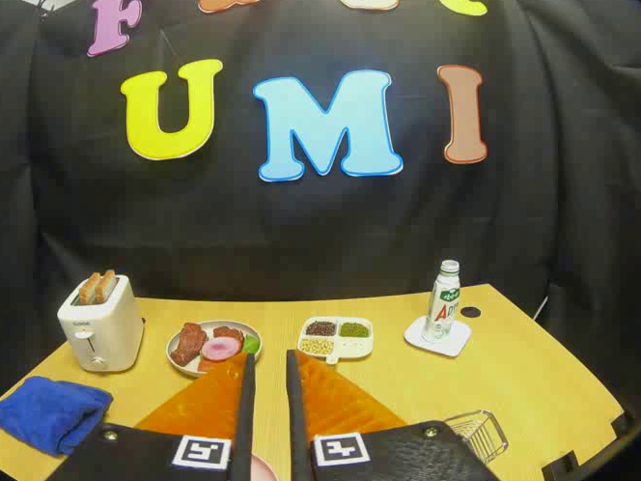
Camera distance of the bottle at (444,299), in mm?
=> 622
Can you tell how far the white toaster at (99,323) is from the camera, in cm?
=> 43.3
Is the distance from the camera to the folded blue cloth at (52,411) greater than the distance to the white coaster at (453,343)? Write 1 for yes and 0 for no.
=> 0
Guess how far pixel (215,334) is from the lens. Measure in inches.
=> 25.1
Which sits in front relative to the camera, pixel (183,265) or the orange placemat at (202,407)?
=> orange placemat at (202,407)
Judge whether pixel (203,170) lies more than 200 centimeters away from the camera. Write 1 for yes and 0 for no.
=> 0
